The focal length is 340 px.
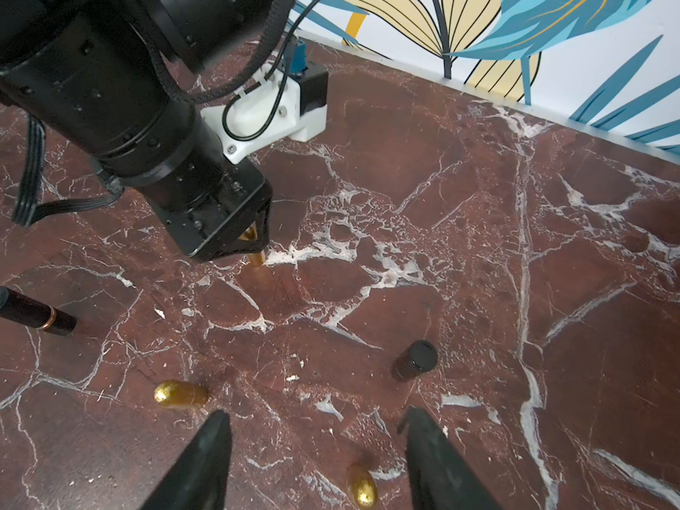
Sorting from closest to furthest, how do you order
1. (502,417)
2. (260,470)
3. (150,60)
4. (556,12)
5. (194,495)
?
(194,495), (150,60), (260,470), (502,417), (556,12)

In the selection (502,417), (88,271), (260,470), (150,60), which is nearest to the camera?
(150,60)

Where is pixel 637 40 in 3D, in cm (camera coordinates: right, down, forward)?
(31.4, -21.3, 37.3)

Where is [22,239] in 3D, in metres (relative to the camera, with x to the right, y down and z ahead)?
(-0.352, -0.016, 0.348)

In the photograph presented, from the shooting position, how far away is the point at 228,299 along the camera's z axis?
33.3cm

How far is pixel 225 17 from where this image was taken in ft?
0.438

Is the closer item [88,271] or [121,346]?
[121,346]

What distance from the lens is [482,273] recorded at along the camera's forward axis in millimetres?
355

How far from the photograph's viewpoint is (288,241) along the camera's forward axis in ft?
1.179

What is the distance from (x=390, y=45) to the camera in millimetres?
485

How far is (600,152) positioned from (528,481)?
1.138 feet

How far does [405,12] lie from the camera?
439 mm

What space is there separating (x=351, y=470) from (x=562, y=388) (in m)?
0.194

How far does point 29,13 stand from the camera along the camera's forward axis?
0.095 meters

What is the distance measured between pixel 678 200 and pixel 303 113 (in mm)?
430

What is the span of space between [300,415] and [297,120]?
22.6 cm

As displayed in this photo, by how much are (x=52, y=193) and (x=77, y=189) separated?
0.029 meters

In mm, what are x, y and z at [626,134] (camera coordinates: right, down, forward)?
(363, -145, 454)

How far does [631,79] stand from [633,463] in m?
0.371

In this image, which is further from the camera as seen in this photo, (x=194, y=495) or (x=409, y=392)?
(x=409, y=392)

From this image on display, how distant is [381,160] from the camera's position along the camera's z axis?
0.405 metres

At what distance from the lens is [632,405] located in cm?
31.4

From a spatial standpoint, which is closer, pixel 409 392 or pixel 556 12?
pixel 409 392
